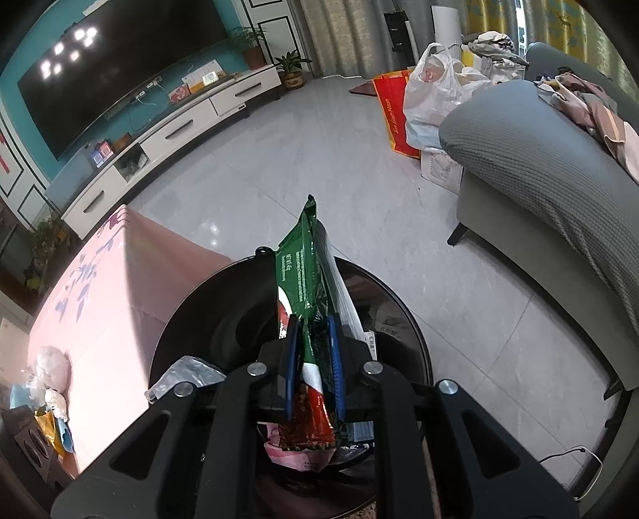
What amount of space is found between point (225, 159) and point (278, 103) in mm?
840

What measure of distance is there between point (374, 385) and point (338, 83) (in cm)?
233.3

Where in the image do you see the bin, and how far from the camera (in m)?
(411, 331), 0.149 m

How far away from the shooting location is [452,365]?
0.464 meters

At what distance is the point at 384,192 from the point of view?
82.6 centimetres

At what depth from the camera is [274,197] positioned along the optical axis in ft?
3.163

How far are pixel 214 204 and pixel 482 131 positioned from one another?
42.17 inches

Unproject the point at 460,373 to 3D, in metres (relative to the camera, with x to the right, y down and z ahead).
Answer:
(0.325, 0.257, 0.448)

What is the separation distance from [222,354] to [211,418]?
18.0 cm

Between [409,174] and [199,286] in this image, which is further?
[409,174]

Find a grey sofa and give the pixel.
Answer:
(551, 176)

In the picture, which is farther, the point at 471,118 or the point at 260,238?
the point at 260,238

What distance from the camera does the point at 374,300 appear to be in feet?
0.580

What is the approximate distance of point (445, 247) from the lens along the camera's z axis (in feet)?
2.096

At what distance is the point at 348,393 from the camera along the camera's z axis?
6.6 cm

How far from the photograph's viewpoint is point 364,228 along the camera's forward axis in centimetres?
75.4

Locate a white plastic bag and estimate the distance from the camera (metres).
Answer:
(435,88), 0.489 metres

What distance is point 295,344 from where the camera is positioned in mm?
92

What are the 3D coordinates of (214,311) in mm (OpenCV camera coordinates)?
(-98, 48, 216)

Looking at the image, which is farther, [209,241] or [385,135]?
[385,135]

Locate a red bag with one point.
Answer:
(393, 115)
